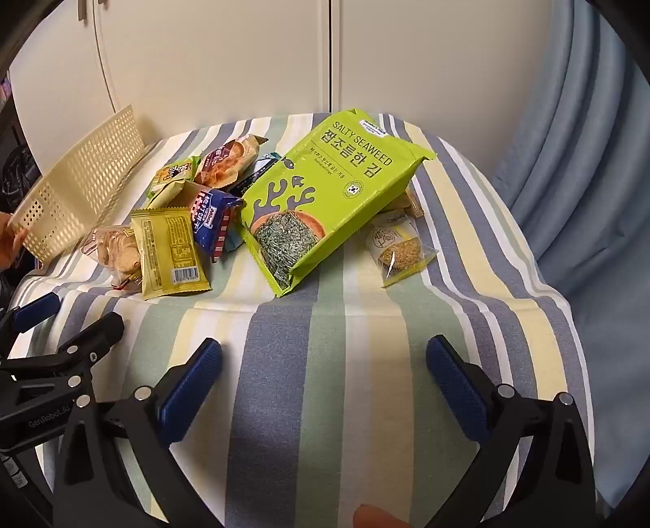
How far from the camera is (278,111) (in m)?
0.368

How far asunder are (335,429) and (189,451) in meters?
0.066

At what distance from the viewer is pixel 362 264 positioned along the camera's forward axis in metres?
0.191

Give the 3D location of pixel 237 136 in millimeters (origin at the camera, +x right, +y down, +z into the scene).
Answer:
(-140, -212, 347)

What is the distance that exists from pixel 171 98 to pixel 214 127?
0.364ft

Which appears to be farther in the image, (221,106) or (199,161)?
(221,106)

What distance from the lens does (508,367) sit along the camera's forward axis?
0.098m

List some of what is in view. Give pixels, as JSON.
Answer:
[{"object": "blue curtain", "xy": [569, 162]}]

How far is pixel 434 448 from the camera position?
0.079 m

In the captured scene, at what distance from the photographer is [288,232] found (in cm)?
16.0

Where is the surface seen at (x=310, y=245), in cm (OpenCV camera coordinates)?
(-0.8, -1.4, 15.4)

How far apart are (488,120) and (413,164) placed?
0.416 m

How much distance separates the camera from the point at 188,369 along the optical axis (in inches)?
3.11

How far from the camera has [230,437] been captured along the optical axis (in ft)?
0.271

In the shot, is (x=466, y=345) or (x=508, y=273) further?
(x=508, y=273)

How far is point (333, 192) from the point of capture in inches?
6.23

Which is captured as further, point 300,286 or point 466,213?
point 466,213

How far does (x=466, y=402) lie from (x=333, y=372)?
0.188 ft
